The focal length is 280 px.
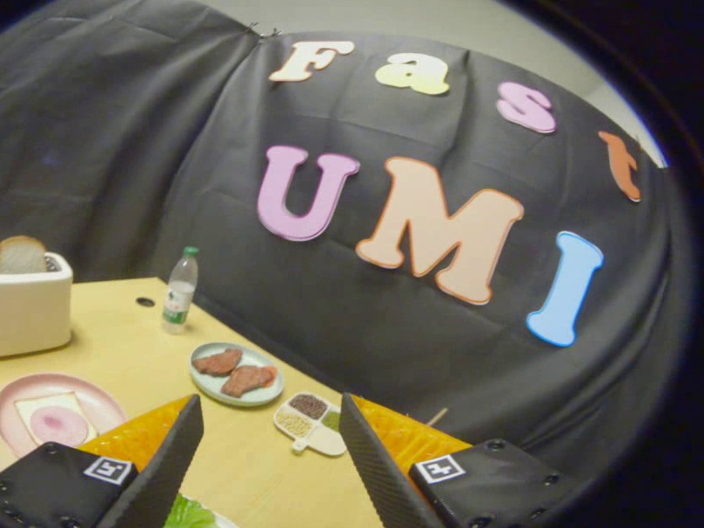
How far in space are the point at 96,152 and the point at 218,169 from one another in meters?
0.434

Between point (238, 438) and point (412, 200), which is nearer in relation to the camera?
point (238, 438)

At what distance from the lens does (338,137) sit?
0.764 metres

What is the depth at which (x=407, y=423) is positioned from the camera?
0.105 meters

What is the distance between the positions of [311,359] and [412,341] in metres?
0.281

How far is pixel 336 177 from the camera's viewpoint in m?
0.754

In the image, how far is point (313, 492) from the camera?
285 mm

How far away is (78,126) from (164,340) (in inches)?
30.24

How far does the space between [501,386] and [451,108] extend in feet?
2.850

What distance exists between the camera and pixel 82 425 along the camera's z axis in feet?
0.563

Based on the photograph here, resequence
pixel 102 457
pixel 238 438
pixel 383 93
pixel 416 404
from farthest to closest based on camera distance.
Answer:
pixel 383 93, pixel 416 404, pixel 238 438, pixel 102 457

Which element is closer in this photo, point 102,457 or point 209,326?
point 102,457

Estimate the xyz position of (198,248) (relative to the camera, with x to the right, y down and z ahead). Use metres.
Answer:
(-0.505, -0.070, 0.855)

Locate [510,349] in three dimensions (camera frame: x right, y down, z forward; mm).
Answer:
(408, 220, 602)

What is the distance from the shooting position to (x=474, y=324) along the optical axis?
63.3cm

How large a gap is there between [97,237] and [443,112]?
1153mm

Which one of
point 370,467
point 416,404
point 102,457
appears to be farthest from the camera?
point 416,404

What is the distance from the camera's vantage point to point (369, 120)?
747 millimetres

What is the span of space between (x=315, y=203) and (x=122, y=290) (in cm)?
64.3

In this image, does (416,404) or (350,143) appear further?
(350,143)

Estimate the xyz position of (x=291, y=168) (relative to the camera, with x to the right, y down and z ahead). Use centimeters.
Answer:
(-16.3, -32.9, 79.2)

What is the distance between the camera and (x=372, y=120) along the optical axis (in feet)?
2.443

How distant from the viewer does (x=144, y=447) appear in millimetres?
60
